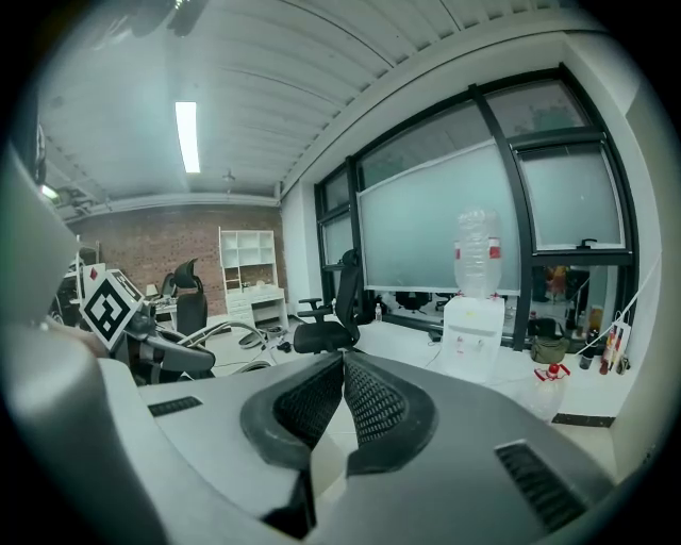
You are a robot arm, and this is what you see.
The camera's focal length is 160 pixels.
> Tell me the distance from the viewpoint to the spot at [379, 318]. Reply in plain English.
From the viewpoint of this photo, the spot at [379, 318] is 184.4cm away.
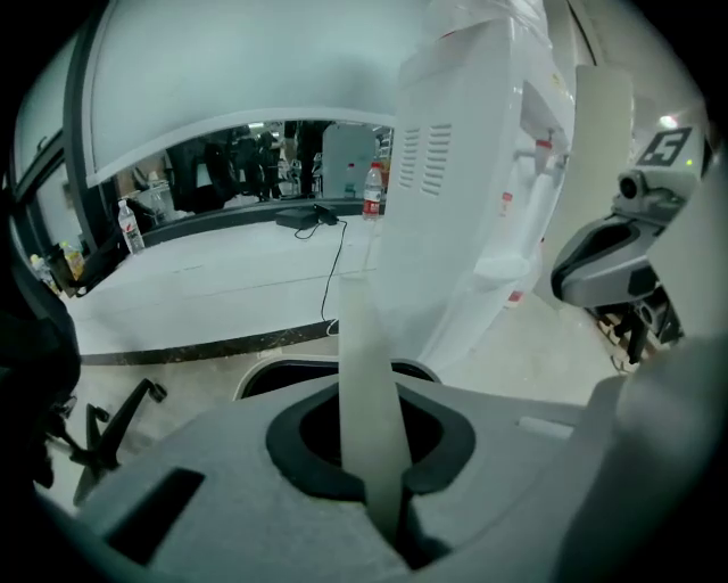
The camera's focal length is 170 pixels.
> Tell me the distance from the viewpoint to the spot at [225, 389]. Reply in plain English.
From the viewpoint of this photo, the spot at [225, 389] is 43.7cm away.
